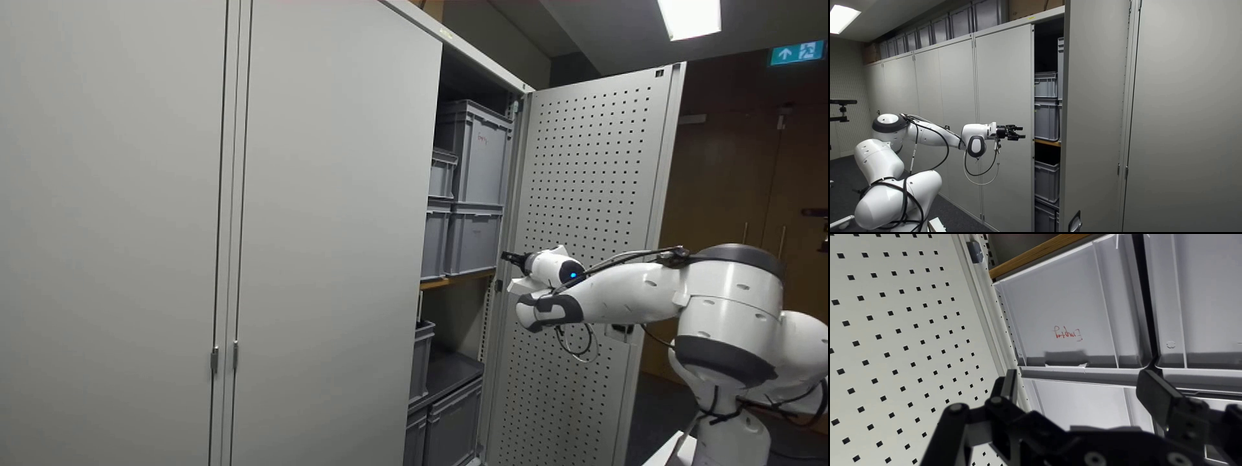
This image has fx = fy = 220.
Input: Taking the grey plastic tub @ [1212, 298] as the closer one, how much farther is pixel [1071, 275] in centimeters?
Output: 13.3 cm
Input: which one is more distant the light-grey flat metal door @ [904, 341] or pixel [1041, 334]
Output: pixel [1041, 334]
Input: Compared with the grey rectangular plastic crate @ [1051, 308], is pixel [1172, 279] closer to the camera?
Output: yes
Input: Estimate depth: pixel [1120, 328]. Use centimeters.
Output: 44.9 cm
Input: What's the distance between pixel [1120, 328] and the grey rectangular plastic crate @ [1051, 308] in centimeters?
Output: 17.2 cm
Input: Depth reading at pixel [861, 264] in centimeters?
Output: 41.8 cm
